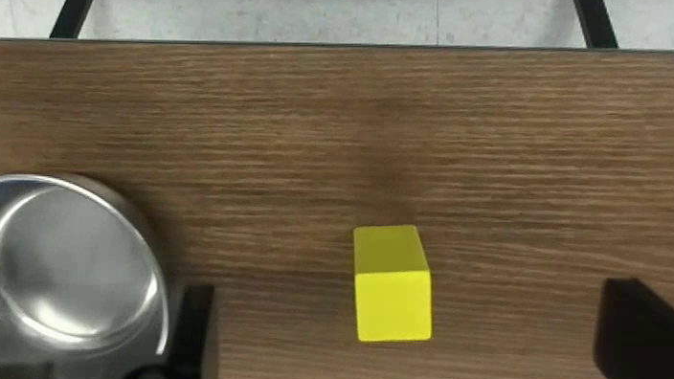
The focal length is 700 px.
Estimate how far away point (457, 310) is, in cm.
34.3
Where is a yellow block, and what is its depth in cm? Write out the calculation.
Pixel: (388, 254)
Endpoints: (354, 285), (430, 282)
Size in the image = √((430 − 354)² + (285 − 282)²) = 76 px
Physical size ≈ 2.9 cm
Depth = focal length × physical size ÷ size in the image = 700 × 2.9 ÷ 76 = 26.7 cm
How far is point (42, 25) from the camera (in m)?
1.039
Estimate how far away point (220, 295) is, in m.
0.352
